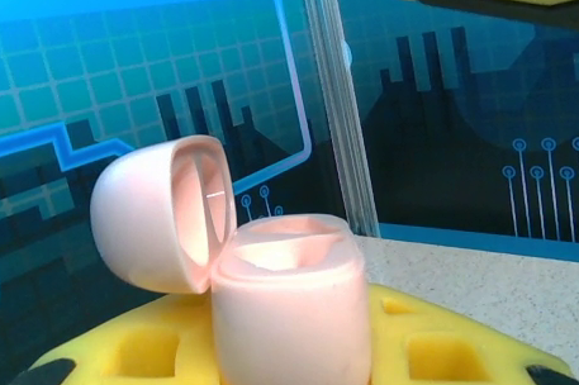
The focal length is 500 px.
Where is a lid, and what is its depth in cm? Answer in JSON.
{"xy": [161, 203], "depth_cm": 6.4}
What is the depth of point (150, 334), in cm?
6.8
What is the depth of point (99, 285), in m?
0.53
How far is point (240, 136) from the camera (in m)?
0.68
